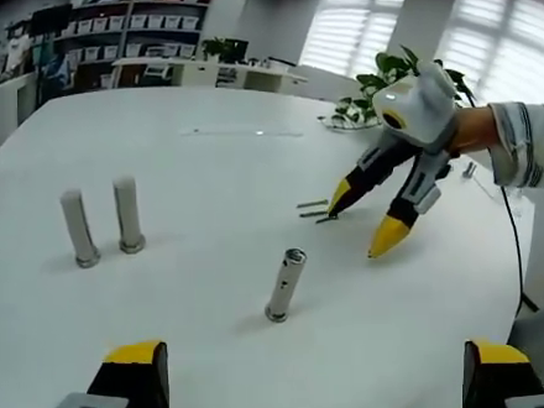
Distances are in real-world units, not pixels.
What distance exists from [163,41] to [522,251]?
542.4 cm

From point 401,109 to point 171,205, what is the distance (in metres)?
0.255

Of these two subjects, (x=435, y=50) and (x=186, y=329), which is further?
(x=435, y=50)

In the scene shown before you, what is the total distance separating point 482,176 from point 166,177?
52.37 inches

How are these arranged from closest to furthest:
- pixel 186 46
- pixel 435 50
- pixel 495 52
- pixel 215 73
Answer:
1. pixel 495 52
2. pixel 435 50
3. pixel 215 73
4. pixel 186 46

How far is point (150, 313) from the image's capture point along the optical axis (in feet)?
0.545

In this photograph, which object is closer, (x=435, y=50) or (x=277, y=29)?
(x=435, y=50)

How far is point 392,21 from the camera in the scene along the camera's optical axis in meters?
2.408

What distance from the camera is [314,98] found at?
11.961ft

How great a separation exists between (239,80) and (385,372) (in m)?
4.627

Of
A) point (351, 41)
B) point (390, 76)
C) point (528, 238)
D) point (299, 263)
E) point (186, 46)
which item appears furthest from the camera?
point (186, 46)

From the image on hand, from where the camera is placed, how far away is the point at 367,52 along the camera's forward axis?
2809 millimetres

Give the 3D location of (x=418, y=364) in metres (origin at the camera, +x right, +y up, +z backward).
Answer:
(0.117, -0.131, -0.161)

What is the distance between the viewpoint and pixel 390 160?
275mm

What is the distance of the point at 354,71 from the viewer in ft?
9.990

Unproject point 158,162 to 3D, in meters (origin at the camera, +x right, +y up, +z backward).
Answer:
(-0.169, 0.064, -0.362)

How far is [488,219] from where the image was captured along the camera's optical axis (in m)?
0.505

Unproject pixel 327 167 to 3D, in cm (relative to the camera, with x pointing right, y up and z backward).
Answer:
(10.0, 6.8, -47.4)

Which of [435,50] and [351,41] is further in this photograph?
[351,41]

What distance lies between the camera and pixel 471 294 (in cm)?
24.5

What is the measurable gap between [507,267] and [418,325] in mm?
317

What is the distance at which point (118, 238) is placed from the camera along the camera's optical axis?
22.1cm

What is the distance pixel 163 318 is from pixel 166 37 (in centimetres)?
529.1
